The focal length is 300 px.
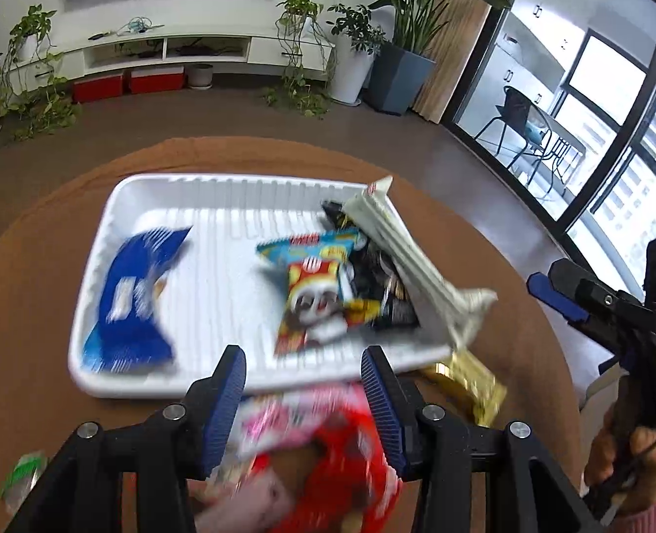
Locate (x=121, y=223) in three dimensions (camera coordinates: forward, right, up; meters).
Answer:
(0.236, -0.193, 0.043)

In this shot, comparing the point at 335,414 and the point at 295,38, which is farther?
the point at 295,38

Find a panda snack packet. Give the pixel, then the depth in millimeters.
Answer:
(312, 291), 241 millimeters

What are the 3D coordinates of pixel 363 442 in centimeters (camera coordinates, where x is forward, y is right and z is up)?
(17.1, 2.5, -11.3)

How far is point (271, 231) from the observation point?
32.7cm

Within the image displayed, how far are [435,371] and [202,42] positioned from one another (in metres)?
2.561

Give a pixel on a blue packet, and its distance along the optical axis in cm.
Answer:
(130,301), 18.9 cm

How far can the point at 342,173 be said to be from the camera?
443 mm

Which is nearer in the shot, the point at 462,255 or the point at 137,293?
the point at 137,293

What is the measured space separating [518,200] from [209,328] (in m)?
2.483

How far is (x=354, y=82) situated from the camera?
1973 mm

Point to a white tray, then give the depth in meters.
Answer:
[115,217], 0.228 meters

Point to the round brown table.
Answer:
(17, 266)

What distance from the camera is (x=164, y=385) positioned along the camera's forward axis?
0.510ft

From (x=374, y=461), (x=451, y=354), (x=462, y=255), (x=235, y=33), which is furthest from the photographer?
(x=235, y=33)

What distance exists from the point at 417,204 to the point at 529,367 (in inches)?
11.22

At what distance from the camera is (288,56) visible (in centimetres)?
181.4

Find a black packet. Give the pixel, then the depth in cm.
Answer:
[386, 291], 25.8 cm

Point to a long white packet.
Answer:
[410,256]

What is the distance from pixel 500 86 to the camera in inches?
78.20

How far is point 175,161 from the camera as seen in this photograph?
0.357 meters

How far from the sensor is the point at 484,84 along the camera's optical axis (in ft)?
6.806

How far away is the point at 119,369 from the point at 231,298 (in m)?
0.120
